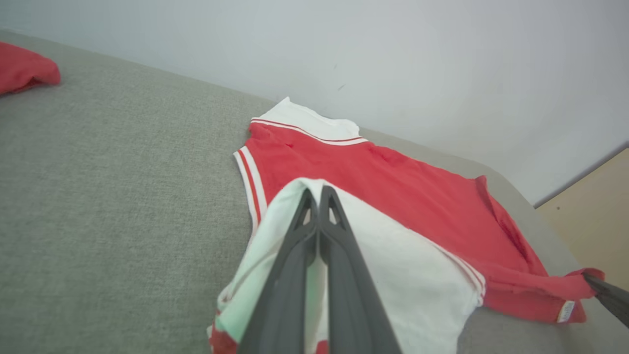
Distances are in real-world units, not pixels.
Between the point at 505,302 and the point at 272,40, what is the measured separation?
504 millimetres

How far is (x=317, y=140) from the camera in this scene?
30.1 cm

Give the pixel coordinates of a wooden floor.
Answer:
[595, 211]

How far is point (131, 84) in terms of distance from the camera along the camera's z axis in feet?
0.776

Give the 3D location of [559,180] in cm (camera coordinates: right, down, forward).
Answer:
(108.9, -3.0, 101.8)

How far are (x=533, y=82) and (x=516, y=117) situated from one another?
10.7 cm

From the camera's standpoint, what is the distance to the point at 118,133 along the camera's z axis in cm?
18.5

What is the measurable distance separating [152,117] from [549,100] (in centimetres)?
95.3

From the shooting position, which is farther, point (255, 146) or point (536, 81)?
point (536, 81)

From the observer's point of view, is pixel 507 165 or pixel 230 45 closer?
pixel 230 45

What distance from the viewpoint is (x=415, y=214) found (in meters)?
0.294

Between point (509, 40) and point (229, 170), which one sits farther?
point (509, 40)

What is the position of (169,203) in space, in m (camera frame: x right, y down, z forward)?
(-0.101, 0.011, 0.163)

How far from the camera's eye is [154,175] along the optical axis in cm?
17.3

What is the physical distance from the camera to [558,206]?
3.465 feet

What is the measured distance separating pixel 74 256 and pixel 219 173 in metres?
0.105

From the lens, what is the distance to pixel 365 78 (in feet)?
1.648

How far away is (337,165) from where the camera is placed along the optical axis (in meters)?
0.284
